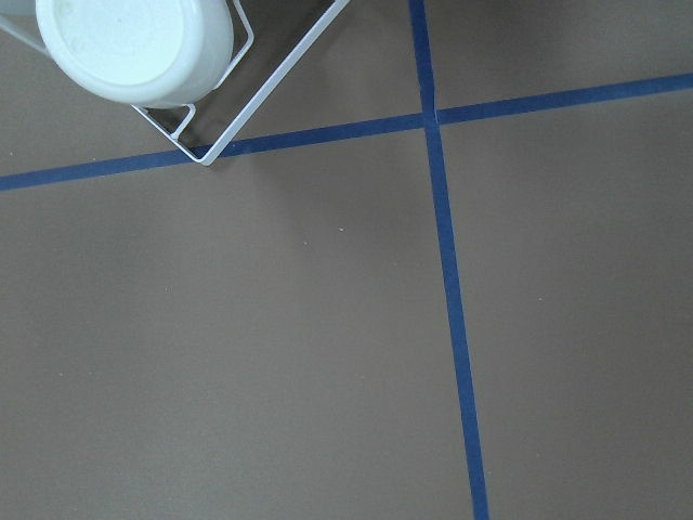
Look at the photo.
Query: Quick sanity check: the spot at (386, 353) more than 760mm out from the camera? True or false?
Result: false
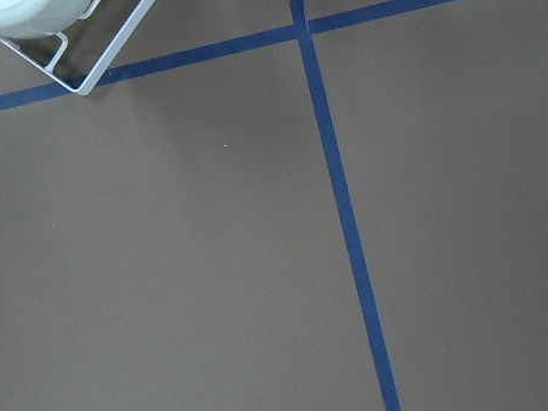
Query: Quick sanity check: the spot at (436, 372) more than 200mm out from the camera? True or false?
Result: true
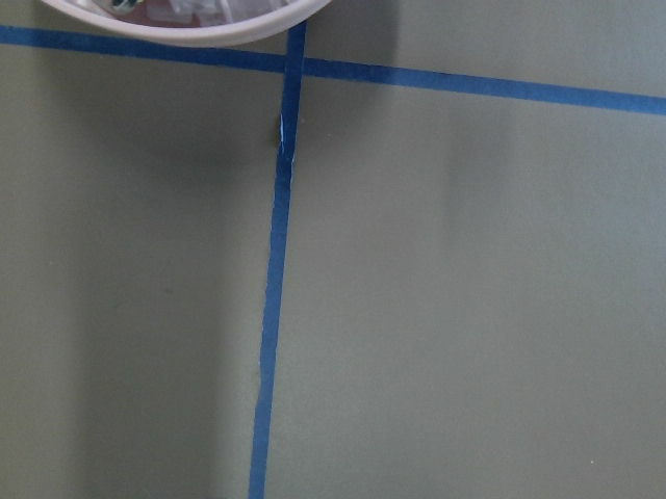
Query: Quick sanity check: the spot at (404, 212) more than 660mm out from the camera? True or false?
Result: false
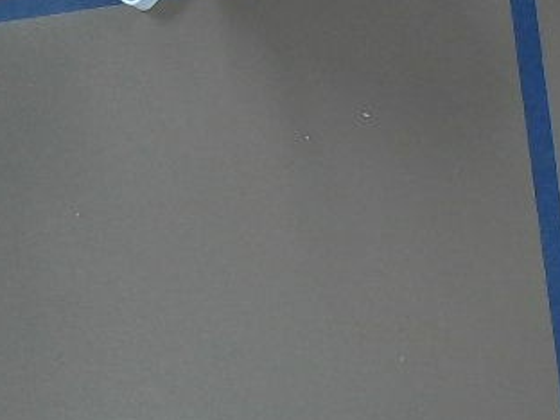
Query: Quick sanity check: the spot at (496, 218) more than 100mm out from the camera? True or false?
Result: true
